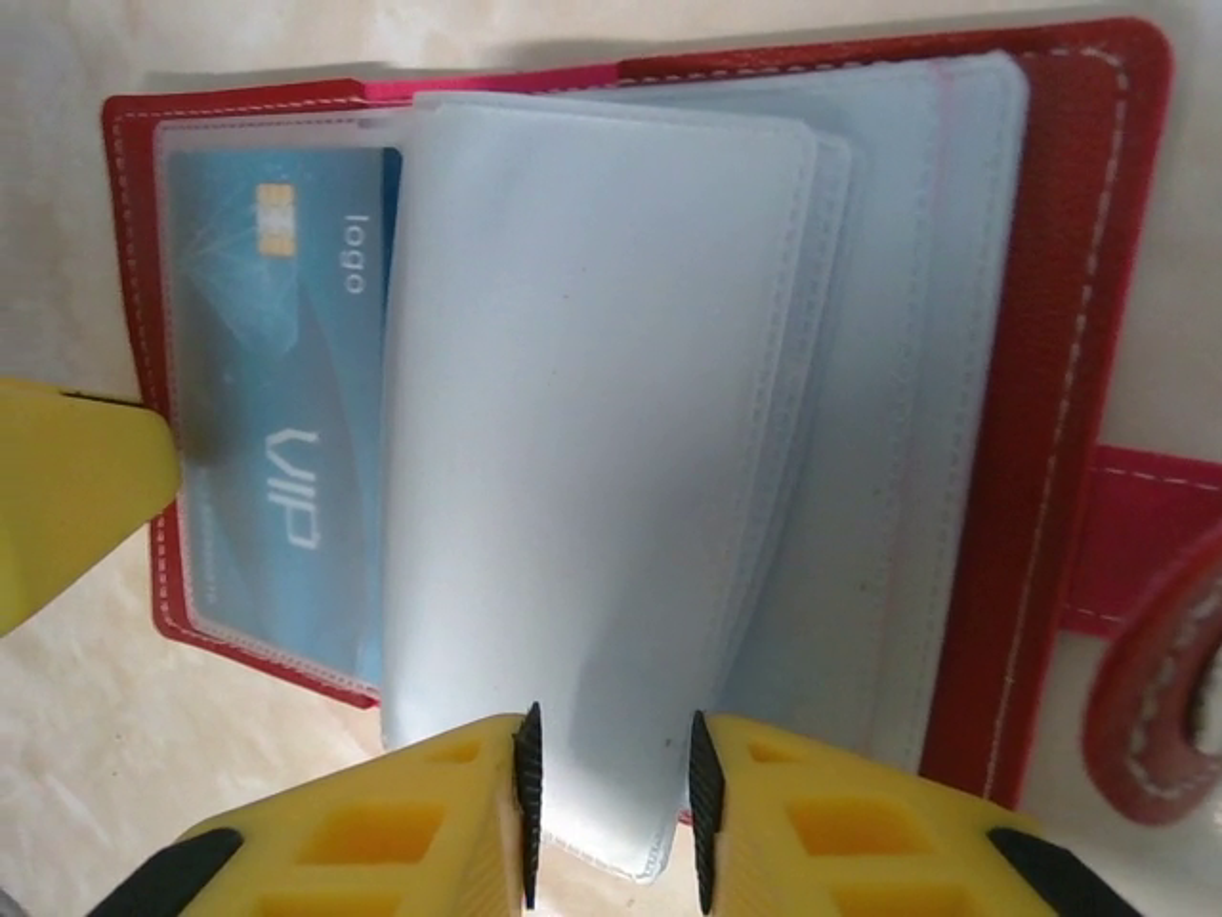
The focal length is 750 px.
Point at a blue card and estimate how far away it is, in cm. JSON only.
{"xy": [277, 234], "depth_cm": 11.9}
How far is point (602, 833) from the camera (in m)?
0.10
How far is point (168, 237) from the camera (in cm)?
13.5
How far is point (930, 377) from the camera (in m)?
0.08
